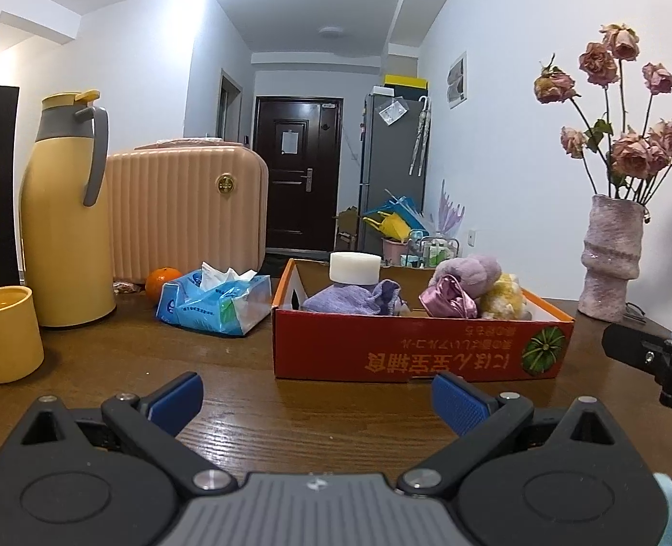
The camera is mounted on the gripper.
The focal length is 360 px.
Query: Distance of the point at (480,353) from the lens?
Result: I'd say 33.4 centimeters.
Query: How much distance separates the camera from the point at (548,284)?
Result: That's 113.8 centimeters.
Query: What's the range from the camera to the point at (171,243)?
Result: 53.0 centimeters, roughly.
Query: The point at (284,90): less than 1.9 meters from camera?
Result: No.
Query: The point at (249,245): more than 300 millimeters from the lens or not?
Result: Yes.
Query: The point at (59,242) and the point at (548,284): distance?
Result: I'd say 136.1 centimeters.
